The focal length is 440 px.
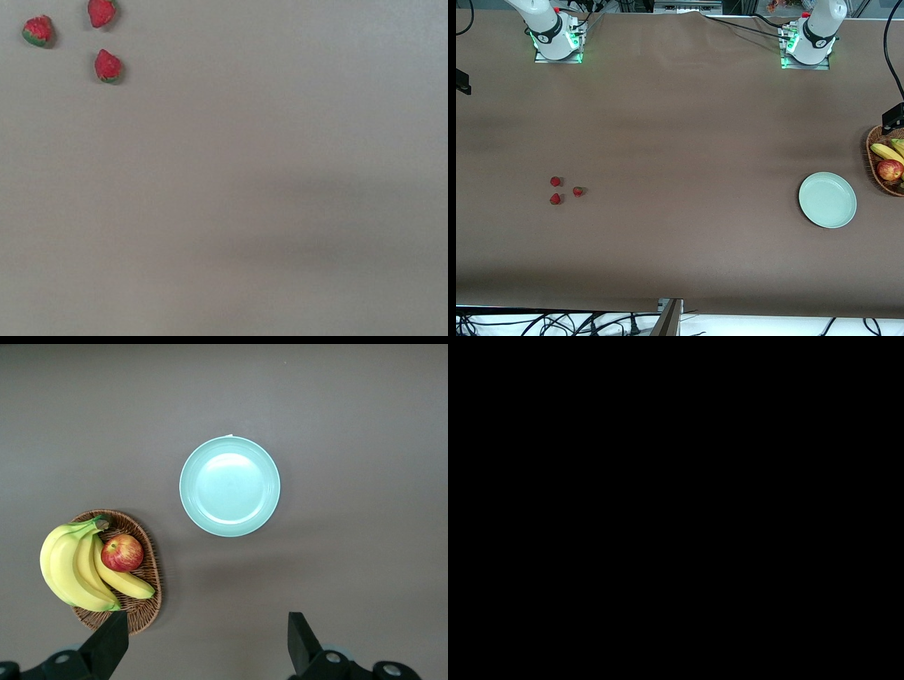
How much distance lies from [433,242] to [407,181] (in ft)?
0.35

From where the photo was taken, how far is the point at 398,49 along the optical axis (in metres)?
0.59

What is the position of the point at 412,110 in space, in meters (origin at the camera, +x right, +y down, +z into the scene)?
(0.246, -0.074, 0.618)

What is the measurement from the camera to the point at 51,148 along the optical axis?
0.56m

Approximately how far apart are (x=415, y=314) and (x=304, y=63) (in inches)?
16.84

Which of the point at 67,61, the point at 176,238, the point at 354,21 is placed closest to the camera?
the point at 67,61

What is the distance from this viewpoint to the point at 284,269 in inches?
25.74

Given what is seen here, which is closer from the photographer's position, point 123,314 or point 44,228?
point 44,228

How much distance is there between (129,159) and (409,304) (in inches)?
19.01

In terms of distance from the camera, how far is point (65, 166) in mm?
573

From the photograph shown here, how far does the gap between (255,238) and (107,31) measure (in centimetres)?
34.1

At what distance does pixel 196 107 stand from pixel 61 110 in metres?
0.17

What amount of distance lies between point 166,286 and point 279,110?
0.30 meters

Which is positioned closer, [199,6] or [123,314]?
[199,6]

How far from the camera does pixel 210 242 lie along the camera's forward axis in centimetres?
62.8

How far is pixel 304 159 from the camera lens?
0.61 meters

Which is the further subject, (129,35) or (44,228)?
(44,228)

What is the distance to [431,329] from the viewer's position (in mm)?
715

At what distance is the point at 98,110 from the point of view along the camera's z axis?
56.2 cm

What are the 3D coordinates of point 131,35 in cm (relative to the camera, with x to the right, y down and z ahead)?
(-11.4, -16.2, 54.5)

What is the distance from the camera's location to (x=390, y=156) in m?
0.63

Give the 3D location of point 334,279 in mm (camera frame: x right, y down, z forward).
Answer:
(164, 168, 669)

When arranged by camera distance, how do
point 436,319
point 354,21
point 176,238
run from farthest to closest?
point 436,319 > point 176,238 > point 354,21
